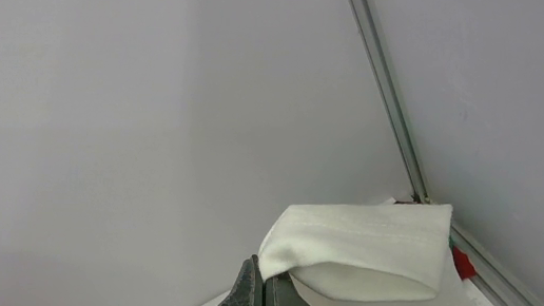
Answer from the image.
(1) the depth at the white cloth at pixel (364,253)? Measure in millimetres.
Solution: 130 mm
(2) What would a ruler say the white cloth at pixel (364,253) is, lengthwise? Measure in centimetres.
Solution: 6.0 cm
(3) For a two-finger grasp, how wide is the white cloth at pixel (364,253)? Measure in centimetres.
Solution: 3.1 cm
